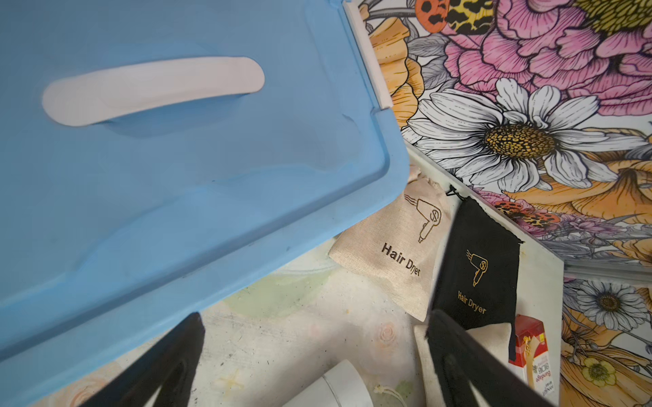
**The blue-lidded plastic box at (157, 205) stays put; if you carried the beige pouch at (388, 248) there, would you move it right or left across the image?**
left

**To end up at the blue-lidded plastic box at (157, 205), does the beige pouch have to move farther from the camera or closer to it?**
closer

